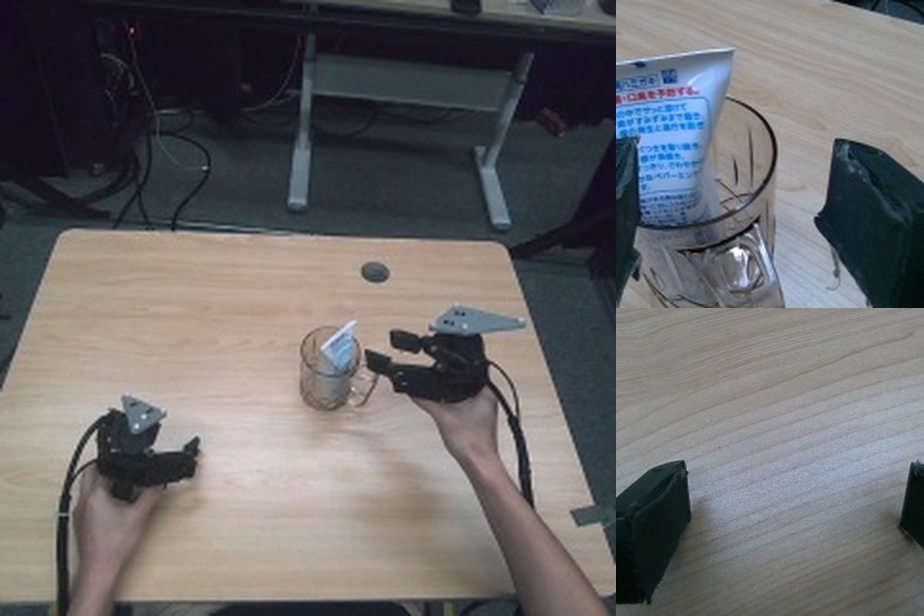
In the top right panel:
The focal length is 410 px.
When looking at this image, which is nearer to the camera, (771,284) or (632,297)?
(771,284)

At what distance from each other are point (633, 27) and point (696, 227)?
1.196 feet

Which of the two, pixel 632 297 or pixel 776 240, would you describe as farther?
pixel 776 240

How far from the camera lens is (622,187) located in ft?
0.28

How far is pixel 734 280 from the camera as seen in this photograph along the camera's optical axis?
0.15 meters

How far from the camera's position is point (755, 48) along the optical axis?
405mm

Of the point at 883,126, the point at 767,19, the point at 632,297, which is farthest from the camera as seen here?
the point at 767,19

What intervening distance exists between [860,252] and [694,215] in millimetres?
75

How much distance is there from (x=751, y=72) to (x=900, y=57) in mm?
131

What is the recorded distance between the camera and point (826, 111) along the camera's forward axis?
1.112 feet

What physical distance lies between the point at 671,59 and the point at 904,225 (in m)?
0.08

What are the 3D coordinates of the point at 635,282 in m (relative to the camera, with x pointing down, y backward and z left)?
(0.076, -0.233, 0.079)

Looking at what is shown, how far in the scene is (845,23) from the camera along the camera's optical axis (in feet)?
1.42

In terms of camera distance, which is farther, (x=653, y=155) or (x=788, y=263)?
(x=788, y=263)

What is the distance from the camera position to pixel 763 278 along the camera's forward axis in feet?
0.48

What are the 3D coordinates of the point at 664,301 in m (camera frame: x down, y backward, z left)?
(0.077, -0.208, 0.055)

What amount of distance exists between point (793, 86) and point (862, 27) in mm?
115

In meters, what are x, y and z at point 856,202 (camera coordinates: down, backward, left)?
(0.011, -0.094, -0.018)

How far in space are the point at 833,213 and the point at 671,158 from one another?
0.195 feet

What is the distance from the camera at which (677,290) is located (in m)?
0.18

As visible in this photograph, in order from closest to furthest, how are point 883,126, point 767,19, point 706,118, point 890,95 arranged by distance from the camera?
point 706,118, point 883,126, point 890,95, point 767,19

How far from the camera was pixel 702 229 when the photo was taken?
5.73 inches

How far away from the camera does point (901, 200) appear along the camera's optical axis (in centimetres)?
8.2
